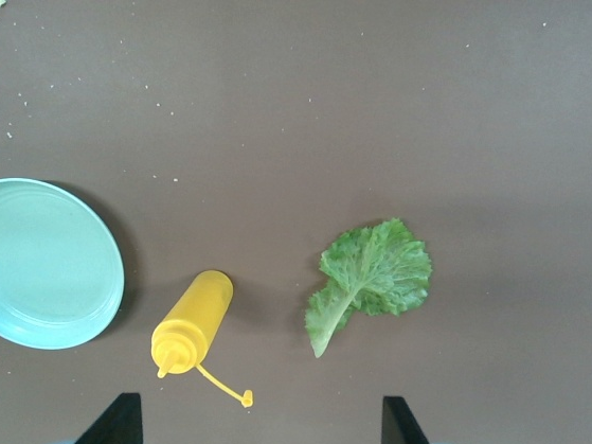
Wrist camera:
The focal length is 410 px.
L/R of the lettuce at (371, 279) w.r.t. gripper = Right.
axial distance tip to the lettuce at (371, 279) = 28.6cm.
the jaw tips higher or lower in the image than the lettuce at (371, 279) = Lower.
